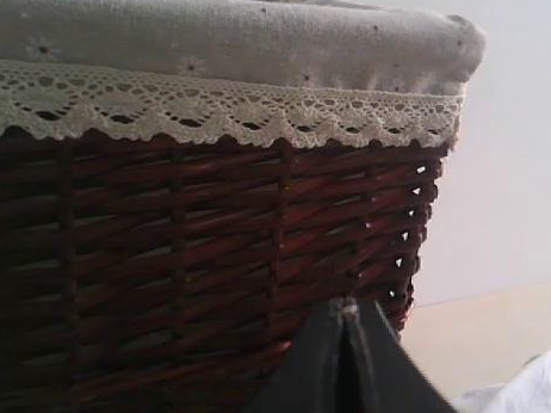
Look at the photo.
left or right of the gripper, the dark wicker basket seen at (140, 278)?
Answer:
left
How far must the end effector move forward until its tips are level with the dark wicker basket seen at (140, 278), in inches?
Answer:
approximately 4.2 in
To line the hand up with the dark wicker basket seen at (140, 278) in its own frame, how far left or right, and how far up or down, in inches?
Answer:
left 3.1 in, then down 1.7 in
